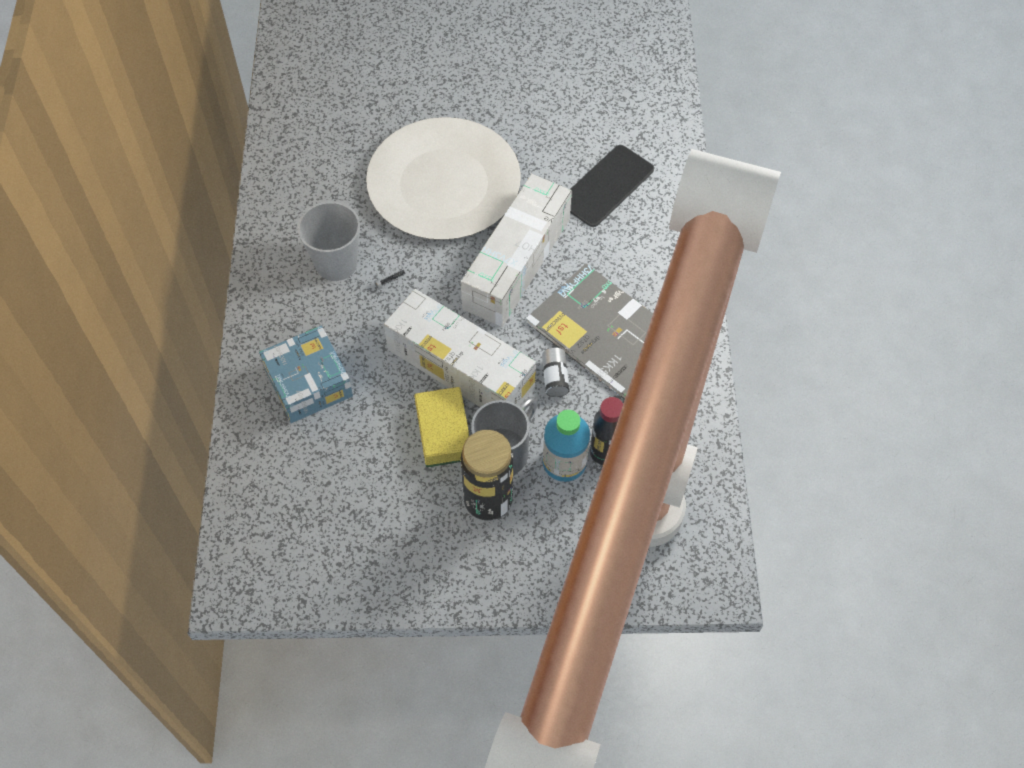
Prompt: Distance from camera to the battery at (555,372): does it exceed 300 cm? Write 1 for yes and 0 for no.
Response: 0

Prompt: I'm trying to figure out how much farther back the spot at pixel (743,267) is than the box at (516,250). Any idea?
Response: 90 cm

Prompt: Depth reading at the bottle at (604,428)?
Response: 160 cm

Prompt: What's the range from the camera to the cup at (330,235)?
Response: 183 cm

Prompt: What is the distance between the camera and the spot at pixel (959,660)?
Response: 224 cm

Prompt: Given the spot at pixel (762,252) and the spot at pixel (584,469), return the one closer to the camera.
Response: the spot at pixel (584,469)

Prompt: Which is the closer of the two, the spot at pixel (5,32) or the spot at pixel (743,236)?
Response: the spot at pixel (743,236)

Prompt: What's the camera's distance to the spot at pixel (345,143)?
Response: 195 cm

